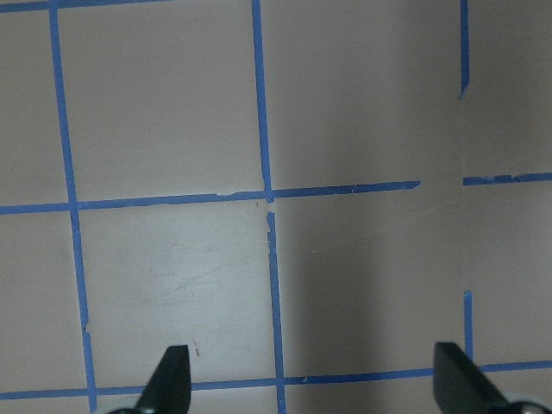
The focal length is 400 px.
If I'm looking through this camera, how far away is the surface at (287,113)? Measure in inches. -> Around 18.9 inches.
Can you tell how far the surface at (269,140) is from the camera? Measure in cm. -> It's 48.2 centimetres away.
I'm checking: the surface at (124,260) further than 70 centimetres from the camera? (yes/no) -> no
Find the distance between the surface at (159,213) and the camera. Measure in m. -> It's 0.490 metres away.
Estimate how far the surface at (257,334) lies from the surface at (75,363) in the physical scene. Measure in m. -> Straight line: 0.236 metres.
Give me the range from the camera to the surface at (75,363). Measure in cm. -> About 50.7 centimetres from the camera.
